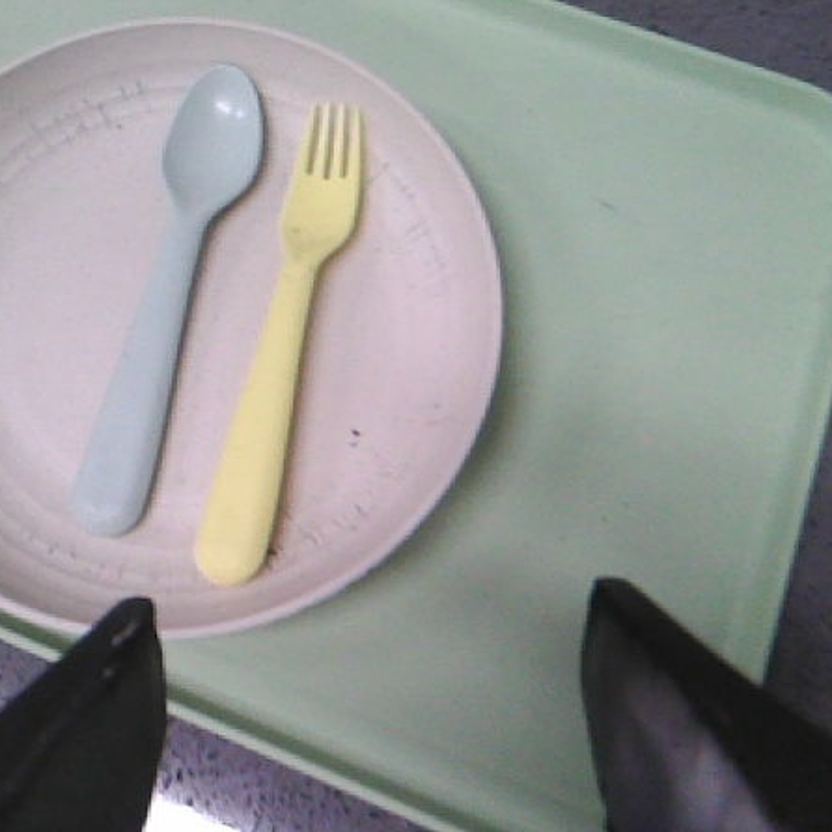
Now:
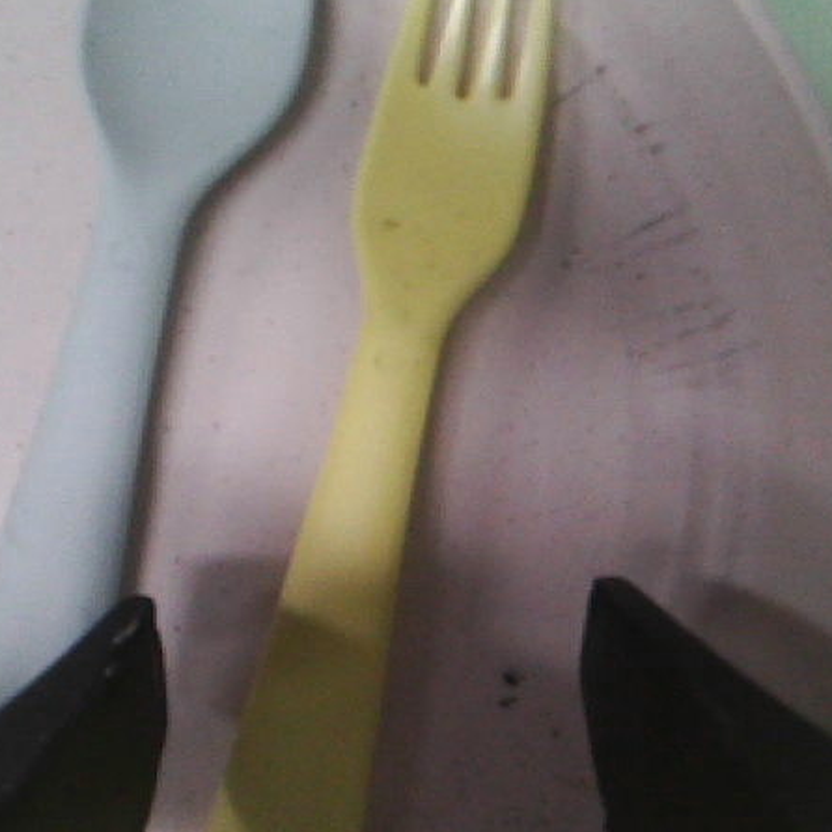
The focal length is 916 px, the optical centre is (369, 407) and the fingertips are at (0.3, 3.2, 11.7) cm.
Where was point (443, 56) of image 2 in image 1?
[317, 162]
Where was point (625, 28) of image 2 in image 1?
[394, 149]
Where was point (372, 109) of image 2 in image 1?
[288, 184]
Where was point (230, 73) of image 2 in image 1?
[226, 168]
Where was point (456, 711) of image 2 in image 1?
[329, 448]
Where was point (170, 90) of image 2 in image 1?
[199, 174]
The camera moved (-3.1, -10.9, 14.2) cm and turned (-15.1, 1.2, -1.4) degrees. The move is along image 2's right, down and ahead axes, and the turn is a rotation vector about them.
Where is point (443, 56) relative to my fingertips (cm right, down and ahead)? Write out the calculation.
Match in image 1: (317, 162)
Lens distortion: small
Without the rotation = (317, 162) rotated by (15.1, -1.2, 1.4) degrees = (300, -126)
Disparity in y = -126 - 56 = -182 px
Pixels from centre = -126 - 407 = -533 px
Depth = (focal length * move down - pixels from centre * move ahead) / disparity = (916 * (-10.9) - (-533) * 14.2) / (-182) = (-9984.4 - (-7568.6)) / (-182) = -2415.8 / (-182) = 13.3 cm
Right of the camera = (x - centre x) * depth / focal length = (443 - 369) * 13.3 / 916 = 1.1 cm
Down from the camera = (y - centre y) * depth / focal length = (56 - 407) * 13.3 / 916 = -5.1 cm
Offset = (right, down, depth) - fingertips = (1.1, -5.1, 13.3) - (0.3, 3.2, 11.7) = (0.8, -8.3, 1.6) cm
Between the fingers? no
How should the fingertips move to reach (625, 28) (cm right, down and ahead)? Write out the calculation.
Match in image 1: (394, 149)
Lens distortion: small
Without the rotation = (394, 149) rotated by (15.1, -1.2, 1.4) degrees = (387, -139)
Disparity in x = 387 - 625 = -238 px
Pixels from centre = 387 - 369 = 18 px
Depth = (focal length * move right - pixels from centre * move ahead) / disparity = (916 * (-3.1) - 18 * 14.2) / (-238) = (-2839.6 - 255.6) / (-238) = -3095.2 / (-238) = 13.0 cm
Right of the camera = (x - centre x) * depth / focal length = (625 - 369) * 13.0 / 916 = 3.6 cm
Down from the camera = (y - centre y) * depth / focal length = (28 - 407) * 13.0 / 916 = -5.4 cm
Offset = (right, down, depth) - fingertips = (3.6, -5.4, 13.0) - (0.3, 3.2, 11.7) = (3.3, -8.6, 1.3) cm
Between the fingers? no
